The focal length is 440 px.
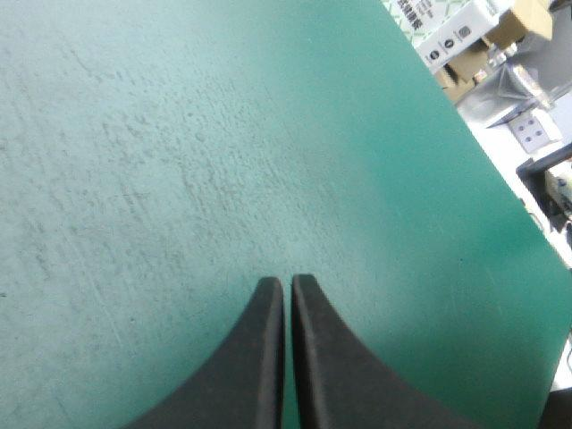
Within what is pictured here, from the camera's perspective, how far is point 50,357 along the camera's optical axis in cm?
22.5

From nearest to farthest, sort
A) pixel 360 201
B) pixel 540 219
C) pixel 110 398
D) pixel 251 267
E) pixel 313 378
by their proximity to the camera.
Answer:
pixel 313 378, pixel 110 398, pixel 251 267, pixel 360 201, pixel 540 219

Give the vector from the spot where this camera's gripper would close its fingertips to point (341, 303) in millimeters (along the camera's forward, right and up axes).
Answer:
(253, 48, -62)

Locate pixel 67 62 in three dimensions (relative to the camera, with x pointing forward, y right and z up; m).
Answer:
(0.327, -0.158, 0.096)

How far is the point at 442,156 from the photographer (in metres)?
0.670

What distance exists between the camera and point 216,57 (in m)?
0.441

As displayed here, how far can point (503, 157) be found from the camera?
125.7 centimetres

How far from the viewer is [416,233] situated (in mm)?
508

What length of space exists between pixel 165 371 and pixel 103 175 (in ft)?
0.434

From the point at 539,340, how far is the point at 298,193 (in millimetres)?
387

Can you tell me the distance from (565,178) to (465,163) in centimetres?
80.1

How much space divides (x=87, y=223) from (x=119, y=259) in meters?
0.029

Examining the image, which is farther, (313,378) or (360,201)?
(360,201)

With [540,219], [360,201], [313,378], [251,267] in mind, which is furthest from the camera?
[540,219]

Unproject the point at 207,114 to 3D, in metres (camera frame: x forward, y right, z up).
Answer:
(0.390, -0.066, 0.069)

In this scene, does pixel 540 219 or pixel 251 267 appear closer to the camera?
pixel 251 267

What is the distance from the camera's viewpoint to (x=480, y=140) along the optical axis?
1217 millimetres

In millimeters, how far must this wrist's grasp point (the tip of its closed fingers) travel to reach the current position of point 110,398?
163

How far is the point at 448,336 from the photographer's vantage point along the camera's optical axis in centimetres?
44.3

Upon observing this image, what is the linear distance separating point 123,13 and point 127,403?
1.039 feet

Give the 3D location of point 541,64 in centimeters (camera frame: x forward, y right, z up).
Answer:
(315.5, 182.6, 90.4)

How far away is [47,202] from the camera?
26.5 cm

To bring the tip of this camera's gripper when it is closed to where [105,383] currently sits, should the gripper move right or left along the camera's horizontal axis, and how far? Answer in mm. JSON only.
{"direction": "left", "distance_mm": 95}

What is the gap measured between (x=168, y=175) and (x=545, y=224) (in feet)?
3.564

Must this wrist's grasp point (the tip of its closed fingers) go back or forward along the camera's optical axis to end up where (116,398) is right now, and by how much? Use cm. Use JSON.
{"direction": "forward", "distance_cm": 11.4}

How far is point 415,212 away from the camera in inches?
20.87
